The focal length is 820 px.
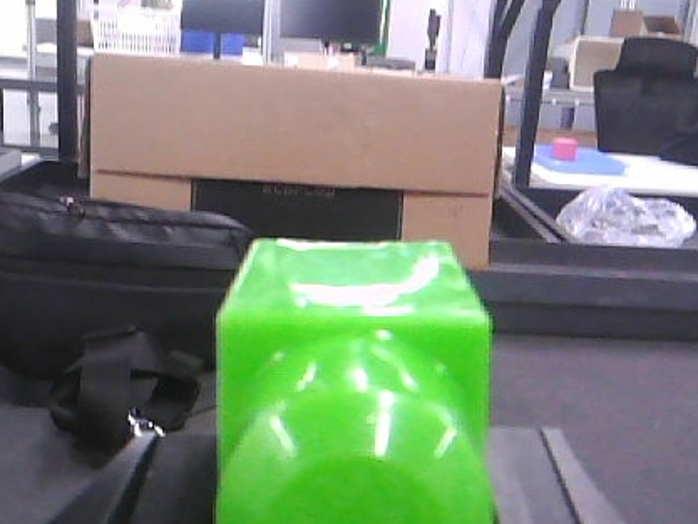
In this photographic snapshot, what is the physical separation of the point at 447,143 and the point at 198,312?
348 mm

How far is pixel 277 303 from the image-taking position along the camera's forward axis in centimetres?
9.3

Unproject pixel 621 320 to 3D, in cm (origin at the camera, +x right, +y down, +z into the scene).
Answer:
(32.3, 6.9, 99.4)

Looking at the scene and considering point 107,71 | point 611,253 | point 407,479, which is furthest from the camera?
point 611,253

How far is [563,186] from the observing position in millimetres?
2110

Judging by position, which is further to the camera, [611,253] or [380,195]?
[611,253]

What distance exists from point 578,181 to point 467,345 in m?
2.15

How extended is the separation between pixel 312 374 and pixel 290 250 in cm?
2.8

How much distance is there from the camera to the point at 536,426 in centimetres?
77.8

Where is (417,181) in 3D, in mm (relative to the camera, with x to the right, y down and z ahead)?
(78, -93, 951)

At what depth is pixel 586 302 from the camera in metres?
0.98

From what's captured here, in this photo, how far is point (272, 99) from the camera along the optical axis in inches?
35.99

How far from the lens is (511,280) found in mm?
966

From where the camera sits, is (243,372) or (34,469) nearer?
(243,372)

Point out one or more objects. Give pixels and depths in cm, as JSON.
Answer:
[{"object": "bright green block", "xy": [354, 387], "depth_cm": 8.4}]

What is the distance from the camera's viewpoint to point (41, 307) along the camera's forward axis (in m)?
0.76

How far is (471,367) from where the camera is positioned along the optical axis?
0.09 m

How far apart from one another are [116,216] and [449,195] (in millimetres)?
379
